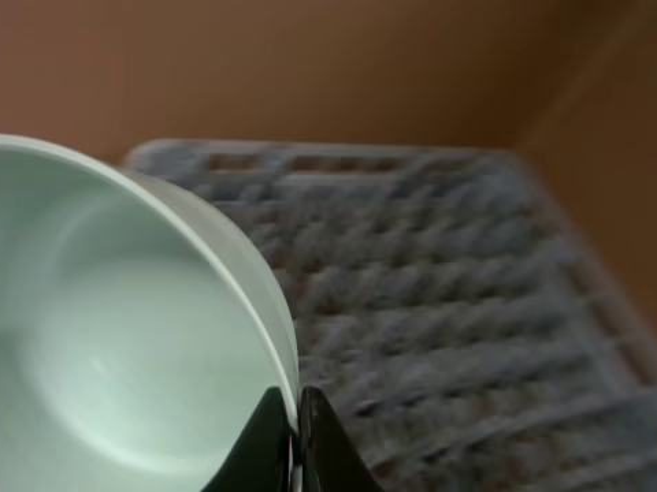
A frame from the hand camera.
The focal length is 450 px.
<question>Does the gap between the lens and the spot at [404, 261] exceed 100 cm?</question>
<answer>no</answer>
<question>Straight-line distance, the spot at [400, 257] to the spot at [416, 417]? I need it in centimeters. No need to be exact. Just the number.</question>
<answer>17</answer>
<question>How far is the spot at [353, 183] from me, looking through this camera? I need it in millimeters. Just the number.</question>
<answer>529</answer>
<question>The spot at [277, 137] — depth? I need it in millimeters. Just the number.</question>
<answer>537</answer>
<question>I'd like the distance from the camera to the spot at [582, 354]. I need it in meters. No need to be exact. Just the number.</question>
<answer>0.51</answer>
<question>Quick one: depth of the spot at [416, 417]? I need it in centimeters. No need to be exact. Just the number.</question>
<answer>42</answer>
